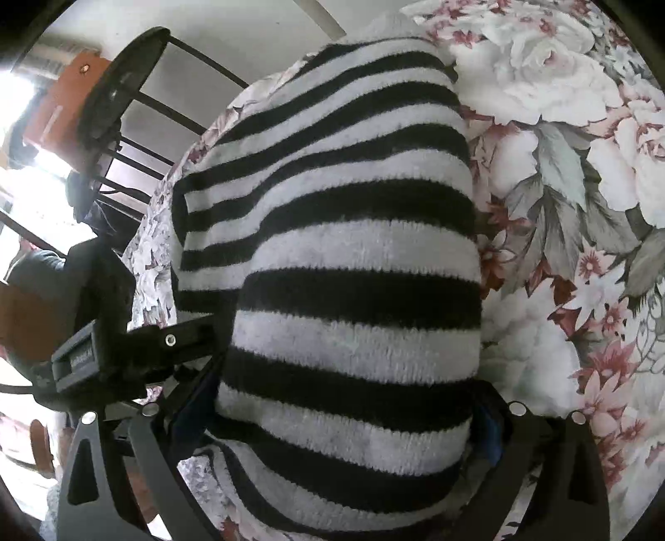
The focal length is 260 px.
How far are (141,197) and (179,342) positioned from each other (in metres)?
1.198

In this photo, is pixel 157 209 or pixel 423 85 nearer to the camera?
pixel 423 85

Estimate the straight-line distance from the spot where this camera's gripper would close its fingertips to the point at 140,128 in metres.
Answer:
1.062

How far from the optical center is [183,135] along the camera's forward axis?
69.8cm

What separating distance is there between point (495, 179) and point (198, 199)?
214mm

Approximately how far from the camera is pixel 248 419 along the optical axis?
9.3cm

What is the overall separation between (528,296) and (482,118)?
0.362ft

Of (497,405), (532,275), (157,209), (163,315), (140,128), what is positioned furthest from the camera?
(140,128)

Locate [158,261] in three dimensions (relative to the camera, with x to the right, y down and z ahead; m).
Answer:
(-0.239, -0.033, 0.298)

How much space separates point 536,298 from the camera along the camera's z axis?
0.094 metres

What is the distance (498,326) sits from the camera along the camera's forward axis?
10.4 centimetres

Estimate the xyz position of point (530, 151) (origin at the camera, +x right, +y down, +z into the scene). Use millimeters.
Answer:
(110, -74, 97)

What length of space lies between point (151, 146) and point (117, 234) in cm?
54.5

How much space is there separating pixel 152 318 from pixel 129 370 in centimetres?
23.4

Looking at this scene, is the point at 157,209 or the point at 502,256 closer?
the point at 502,256

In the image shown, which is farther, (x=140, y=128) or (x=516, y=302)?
(x=140, y=128)

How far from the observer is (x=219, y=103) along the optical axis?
57.0 centimetres

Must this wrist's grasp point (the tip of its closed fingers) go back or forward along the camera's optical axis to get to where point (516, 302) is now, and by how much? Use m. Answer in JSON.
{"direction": "back", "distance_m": 0.029}

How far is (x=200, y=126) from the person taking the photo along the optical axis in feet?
2.146

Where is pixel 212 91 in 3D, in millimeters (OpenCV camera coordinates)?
(-343, -554, 523)

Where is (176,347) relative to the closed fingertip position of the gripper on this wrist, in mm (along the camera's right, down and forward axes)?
(-75, -7, -24)

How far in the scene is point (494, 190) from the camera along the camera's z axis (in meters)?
0.111

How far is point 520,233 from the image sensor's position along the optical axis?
0.101 m

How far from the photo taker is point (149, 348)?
0.326ft

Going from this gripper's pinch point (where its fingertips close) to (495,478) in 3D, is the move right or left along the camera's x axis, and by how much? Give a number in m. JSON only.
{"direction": "right", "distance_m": 0.045}

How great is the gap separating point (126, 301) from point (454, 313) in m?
0.218

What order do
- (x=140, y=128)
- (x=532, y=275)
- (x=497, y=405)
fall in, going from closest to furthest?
(x=497, y=405)
(x=532, y=275)
(x=140, y=128)
